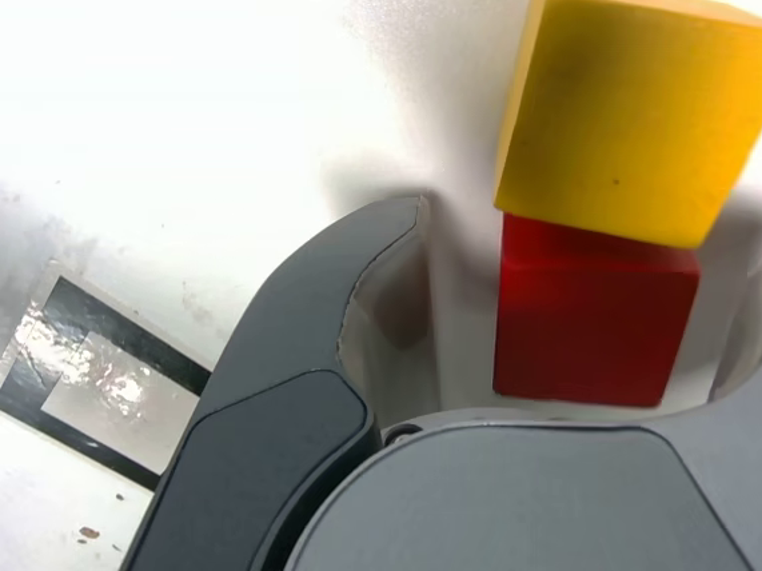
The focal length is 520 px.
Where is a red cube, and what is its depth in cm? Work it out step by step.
Position in the image: (595, 316)
Edge pixels: (497, 304), (686, 323)
Span in pixels = √((686 - 497)² + (323 - 304)²) = 190 px
Actual span ≈ 3.9 cm
Distance = focal length · actual span / span in pixels = 520 · 3.9 / 190 = 10.7 cm
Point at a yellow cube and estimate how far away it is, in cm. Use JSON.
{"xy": [641, 110], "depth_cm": 8.5}
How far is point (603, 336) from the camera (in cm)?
11.1
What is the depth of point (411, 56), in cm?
12.6
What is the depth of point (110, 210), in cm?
16.5
